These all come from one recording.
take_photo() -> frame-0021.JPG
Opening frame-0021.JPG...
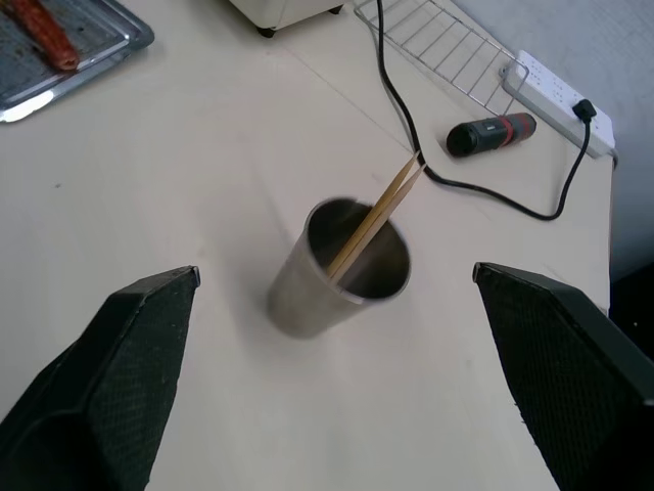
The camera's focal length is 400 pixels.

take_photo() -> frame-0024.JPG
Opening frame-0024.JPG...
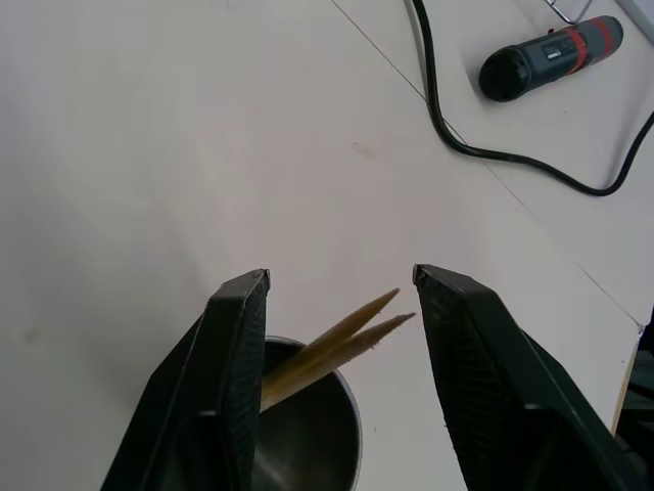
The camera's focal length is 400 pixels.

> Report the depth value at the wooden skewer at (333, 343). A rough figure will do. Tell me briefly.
Depth: 14 centimeters.
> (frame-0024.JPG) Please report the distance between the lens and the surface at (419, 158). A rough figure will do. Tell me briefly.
About 26 centimeters from the camera.
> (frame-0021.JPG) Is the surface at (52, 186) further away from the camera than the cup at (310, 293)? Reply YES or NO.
YES
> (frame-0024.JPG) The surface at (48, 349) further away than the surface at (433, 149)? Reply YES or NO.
NO
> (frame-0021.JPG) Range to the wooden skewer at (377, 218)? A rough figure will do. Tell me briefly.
The camera is 21 centimeters from the wooden skewer at (377, 218).
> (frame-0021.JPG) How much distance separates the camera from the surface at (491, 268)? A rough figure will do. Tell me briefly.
10 centimeters.
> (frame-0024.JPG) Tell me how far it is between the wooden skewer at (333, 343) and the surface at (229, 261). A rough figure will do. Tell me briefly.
8 centimeters
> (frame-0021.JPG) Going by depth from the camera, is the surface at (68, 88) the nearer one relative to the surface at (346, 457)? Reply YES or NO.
NO
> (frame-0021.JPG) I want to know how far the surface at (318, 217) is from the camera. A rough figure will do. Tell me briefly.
Around 21 centimeters.
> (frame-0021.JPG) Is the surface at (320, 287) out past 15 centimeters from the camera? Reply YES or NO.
YES
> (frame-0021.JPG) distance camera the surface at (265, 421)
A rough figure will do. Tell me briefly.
That's 23 centimeters.
